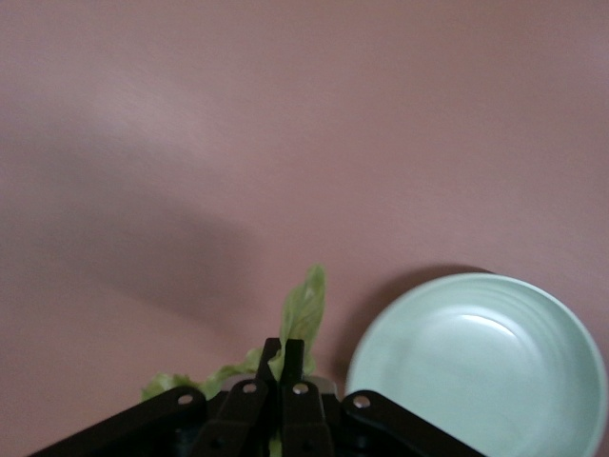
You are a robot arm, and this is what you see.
What depth does the camera see the green plate seen at <481, 367> at?
Answer:
11.9 in
Along the viewing direction, how far away is the lettuce seen at <302, 313>?
Answer:
6.2 in
Would the surface at <277, 340> be farther from the viewpoint than the surface at <518, 273>? Reply YES or NO.
Answer:
NO
Is the camera more than 20 in away from the surface at <272, 84>? Reply YES or NO.
Answer:
NO
Range to the surface at <31, 160>?
Answer:
11.9 in
What's the camera's distance to the surface at <401, 213>?
Answer:
11.8 in
